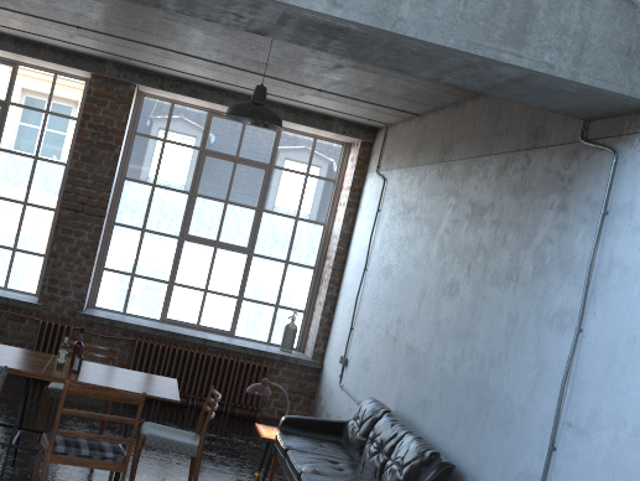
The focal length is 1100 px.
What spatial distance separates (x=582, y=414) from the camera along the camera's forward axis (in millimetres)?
6050

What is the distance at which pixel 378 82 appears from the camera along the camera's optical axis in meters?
10.3

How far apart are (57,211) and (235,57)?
444 centimetres

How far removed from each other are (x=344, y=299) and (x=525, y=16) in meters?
8.14

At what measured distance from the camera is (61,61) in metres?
13.4

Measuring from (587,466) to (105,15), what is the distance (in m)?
6.39

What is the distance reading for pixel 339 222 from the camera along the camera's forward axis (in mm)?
14254

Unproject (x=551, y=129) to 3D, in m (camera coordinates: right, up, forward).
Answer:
(1.61, 0.77, 7.57)

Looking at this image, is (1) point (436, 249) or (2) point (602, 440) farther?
(1) point (436, 249)

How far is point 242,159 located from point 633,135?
8.86 m

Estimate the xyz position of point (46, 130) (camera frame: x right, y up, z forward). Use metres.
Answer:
(-3.50, 1.41, 14.22)

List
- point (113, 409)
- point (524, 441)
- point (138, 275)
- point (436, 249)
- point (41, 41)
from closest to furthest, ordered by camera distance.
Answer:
point (524, 441) < point (436, 249) < point (113, 409) < point (41, 41) < point (138, 275)

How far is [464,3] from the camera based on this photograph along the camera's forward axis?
564cm

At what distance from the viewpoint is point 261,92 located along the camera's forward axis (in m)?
9.02

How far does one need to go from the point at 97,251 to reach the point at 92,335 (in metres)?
1.03

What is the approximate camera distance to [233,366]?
1368 centimetres

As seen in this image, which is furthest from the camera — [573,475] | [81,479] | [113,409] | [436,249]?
[113,409]

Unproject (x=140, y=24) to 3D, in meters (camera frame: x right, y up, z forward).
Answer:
(-1.65, 1.99, 10.18)

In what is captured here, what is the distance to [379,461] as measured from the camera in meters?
8.53

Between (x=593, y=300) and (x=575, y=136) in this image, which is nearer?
(x=593, y=300)

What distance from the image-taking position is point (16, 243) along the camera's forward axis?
559 inches

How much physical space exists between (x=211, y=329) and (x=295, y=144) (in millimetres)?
2693

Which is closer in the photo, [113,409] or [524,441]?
[524,441]
